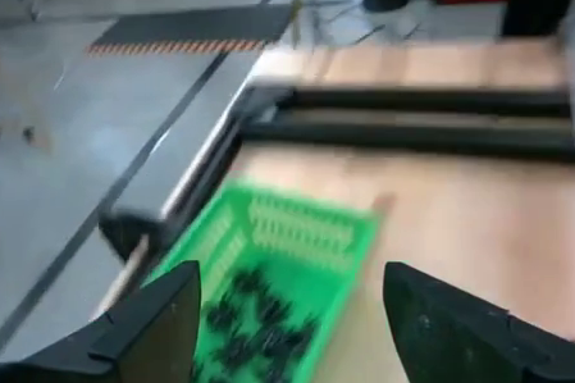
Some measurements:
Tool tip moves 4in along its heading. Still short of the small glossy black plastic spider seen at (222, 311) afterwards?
yes
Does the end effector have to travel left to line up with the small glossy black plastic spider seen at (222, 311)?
yes
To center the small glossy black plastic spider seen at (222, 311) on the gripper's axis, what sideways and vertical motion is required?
left 1.3in / down 4.4in
